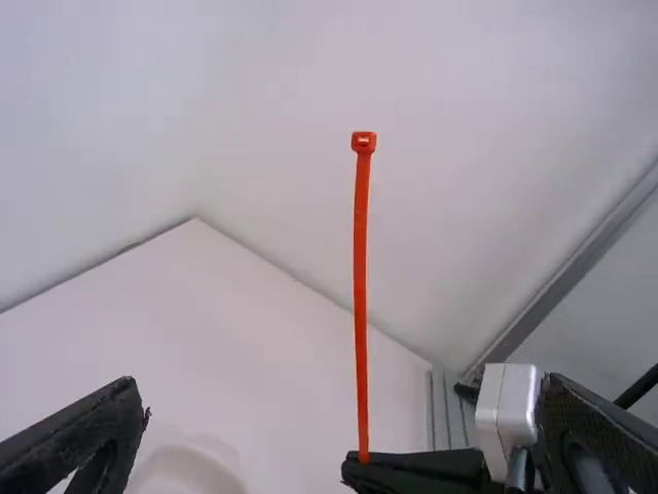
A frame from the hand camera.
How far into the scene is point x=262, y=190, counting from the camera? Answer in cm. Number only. 95.1
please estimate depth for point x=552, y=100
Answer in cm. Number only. 78.1
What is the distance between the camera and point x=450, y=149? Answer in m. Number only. 0.846
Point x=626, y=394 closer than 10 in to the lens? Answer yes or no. No
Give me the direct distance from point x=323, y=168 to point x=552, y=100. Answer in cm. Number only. 48.5
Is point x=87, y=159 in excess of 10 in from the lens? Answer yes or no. Yes
